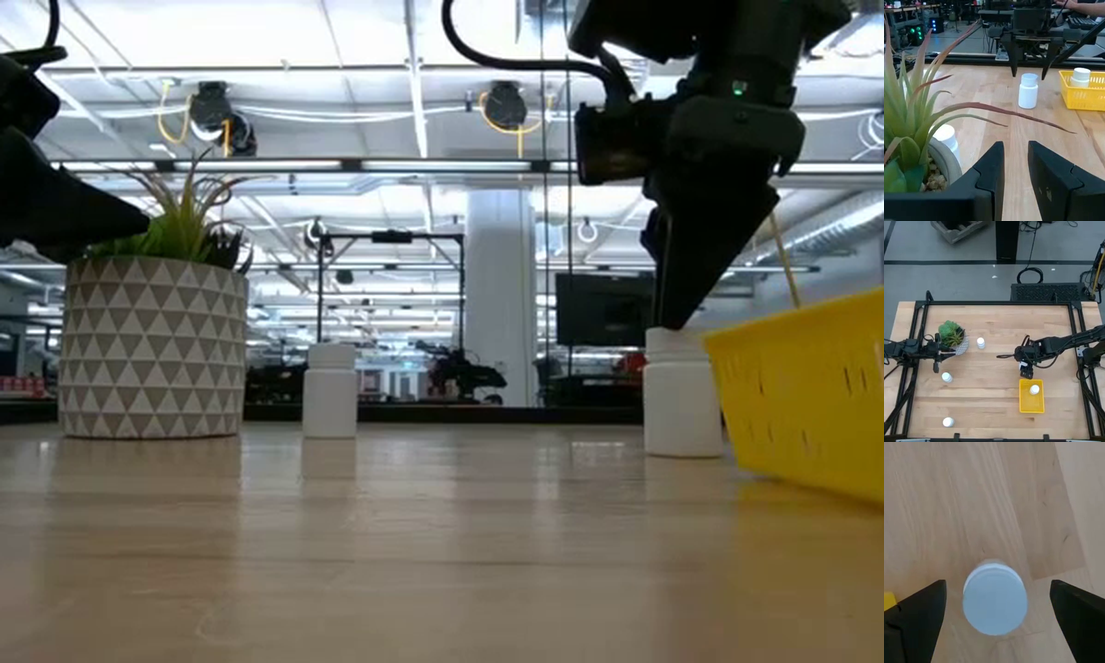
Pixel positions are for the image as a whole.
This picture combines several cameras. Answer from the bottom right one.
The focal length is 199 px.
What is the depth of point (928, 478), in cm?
17.6
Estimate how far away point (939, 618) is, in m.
0.094
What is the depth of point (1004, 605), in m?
0.115
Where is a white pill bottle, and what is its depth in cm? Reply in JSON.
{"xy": [995, 598], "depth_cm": 11.5}
